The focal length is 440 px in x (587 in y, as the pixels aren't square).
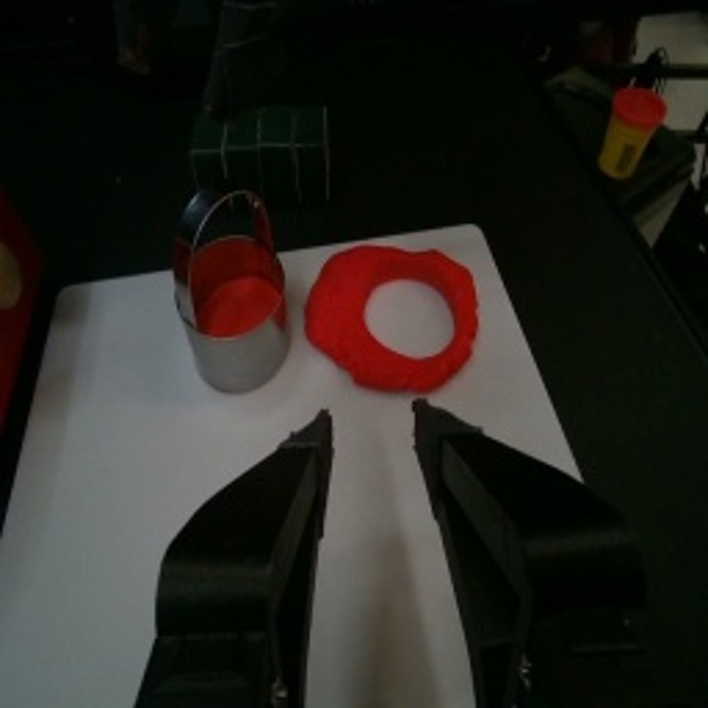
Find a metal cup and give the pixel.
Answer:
(230, 297)

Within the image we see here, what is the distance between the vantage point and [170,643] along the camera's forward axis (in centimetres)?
7.0

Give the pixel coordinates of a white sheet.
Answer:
(114, 363)

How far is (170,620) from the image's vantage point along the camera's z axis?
0.07m

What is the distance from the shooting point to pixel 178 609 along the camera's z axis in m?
0.07

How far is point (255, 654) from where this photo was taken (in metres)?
0.07

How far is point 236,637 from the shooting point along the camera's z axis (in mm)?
70

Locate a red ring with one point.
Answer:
(394,313)

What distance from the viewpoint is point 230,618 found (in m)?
0.07

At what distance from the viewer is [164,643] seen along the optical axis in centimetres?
7.0
